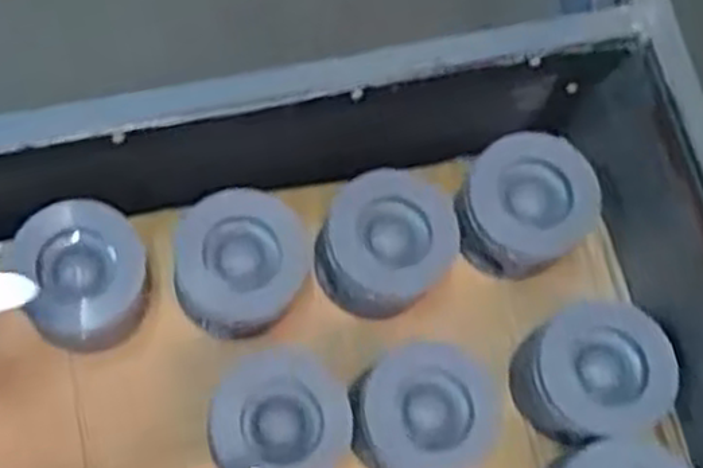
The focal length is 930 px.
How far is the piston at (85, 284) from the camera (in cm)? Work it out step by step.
Edges: (76, 199), (76, 352)
Physical span ≈ 10.6 cm
Span in the image = 352 - 199 = 153 px
Depth = focal length * physical span / span in the image = 930 * 10.6 / 153 = 64.4 cm
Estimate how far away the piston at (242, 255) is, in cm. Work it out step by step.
Edges: (242, 188), (242, 338)
Physical span ≈ 10.5 cm
Span in the image = 338 - 188 = 150 px
Depth = focal length * physical span / span in the image = 930 * 10.5 / 150 = 65.1 cm
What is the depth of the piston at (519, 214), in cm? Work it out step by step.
Edges: (454, 205), (601, 205)
Physical span ≈ 10.7 cm
Span in the image = 601 - 454 = 147 px
Depth = focal length * physical span / span in the image = 930 * 10.7 / 147 = 67.7 cm
